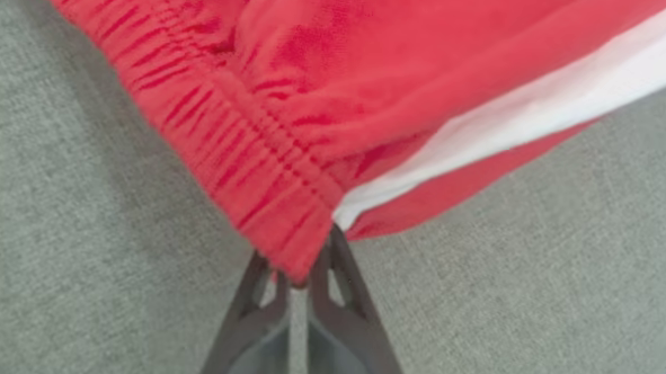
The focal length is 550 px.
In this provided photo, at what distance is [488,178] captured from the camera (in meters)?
0.151

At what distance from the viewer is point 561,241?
0.176 meters

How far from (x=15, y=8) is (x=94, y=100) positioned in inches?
1.06

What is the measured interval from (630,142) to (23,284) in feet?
0.636

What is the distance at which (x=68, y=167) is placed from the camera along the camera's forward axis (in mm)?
114

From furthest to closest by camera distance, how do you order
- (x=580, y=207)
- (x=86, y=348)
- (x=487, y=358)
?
(x=580, y=207) → (x=487, y=358) → (x=86, y=348)

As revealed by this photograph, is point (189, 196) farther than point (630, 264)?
No

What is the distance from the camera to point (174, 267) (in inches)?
4.73

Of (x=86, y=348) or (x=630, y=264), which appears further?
(x=630, y=264)

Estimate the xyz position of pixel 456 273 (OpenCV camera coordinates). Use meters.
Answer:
(0.034, 0.024, 0.155)

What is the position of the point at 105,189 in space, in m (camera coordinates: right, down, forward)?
(-0.050, 0.001, 0.116)

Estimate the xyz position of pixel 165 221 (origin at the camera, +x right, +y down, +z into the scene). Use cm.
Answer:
(-3.8, 0.8, 12.1)

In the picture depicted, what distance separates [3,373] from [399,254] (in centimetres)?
9.5

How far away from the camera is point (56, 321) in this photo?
108mm

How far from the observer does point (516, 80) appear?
14.3cm

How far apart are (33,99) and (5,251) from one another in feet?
0.109

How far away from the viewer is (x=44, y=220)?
110 millimetres

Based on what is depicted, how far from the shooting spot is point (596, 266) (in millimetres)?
182

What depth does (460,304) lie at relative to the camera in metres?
0.154

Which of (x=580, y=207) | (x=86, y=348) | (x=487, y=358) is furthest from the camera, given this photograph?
(x=580, y=207)
